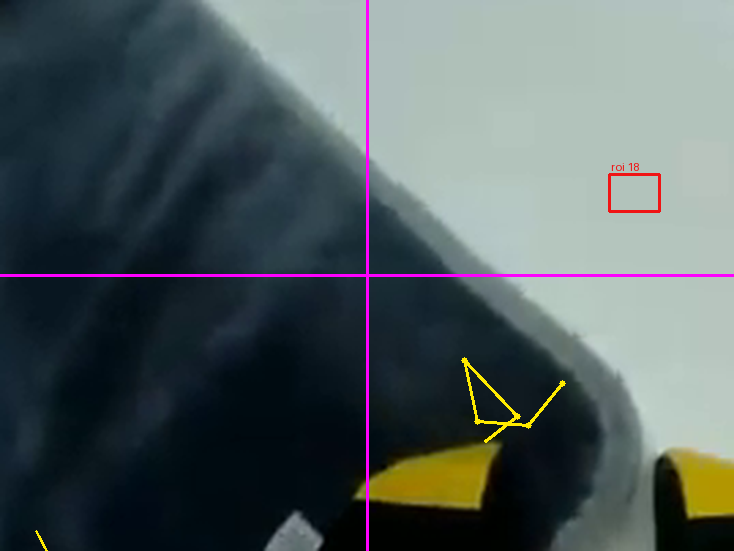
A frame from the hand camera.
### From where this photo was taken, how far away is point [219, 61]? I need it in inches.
10.0 in, roughly.

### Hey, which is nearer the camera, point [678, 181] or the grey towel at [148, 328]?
Point [678, 181] is closer to the camera.

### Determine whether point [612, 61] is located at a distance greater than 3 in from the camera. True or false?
true

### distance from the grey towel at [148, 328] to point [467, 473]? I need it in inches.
Close to 4.8 in.

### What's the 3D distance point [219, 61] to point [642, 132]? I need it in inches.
About 7.5 in apart.

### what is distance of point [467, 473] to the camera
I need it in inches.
Approximately 3.9 in.

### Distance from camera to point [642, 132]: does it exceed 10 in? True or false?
false

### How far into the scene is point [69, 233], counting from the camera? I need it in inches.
Approximately 8.7 in.

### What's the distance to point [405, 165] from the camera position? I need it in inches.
Point [405, 165] sits about 7.2 in away.

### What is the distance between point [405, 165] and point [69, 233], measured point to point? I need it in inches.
Roughly 5.8 in in a straight line.

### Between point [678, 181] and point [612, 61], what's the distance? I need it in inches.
I'd say 2.4 in.

